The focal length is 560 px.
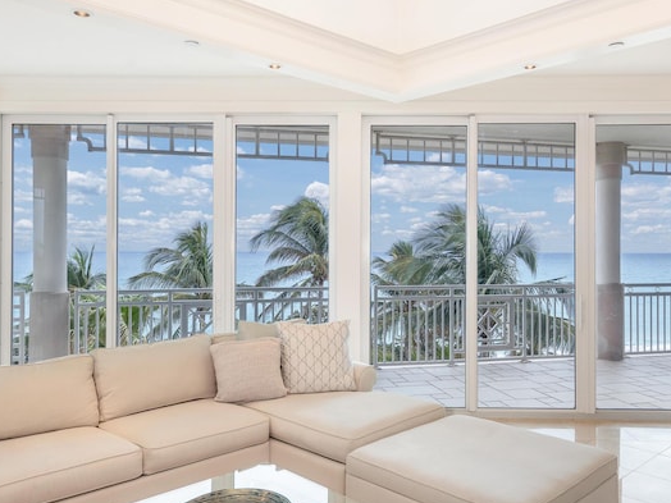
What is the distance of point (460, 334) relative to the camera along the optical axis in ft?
15.0

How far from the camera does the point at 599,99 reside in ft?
14.2

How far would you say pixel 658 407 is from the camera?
4391 millimetres

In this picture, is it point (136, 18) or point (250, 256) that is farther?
point (250, 256)

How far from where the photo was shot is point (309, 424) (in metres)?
3.01

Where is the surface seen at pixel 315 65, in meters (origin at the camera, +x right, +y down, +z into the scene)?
(-0.13, -1.20, 3.59)

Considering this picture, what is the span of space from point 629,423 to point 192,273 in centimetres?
371

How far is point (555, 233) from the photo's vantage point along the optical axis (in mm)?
4471

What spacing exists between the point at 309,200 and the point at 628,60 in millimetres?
2605

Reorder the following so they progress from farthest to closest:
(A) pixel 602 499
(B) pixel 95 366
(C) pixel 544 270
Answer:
(C) pixel 544 270 → (B) pixel 95 366 → (A) pixel 602 499

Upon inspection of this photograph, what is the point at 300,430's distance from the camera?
9.87 feet

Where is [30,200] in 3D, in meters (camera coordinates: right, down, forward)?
(-2.55, -0.43, 4.71)

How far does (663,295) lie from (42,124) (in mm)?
5309

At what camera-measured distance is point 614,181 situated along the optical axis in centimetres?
445

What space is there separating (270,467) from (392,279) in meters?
2.24

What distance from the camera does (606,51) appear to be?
3121 mm

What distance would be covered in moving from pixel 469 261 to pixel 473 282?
0.17 meters

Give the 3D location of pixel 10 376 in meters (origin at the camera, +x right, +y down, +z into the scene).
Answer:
(-1.63, 0.63, 2.84)

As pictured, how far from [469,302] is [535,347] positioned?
26.8 inches

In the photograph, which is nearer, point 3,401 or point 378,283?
point 3,401

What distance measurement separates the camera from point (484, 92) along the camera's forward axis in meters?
4.42

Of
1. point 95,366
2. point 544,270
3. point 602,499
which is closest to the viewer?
point 602,499

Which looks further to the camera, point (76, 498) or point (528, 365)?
point (528, 365)
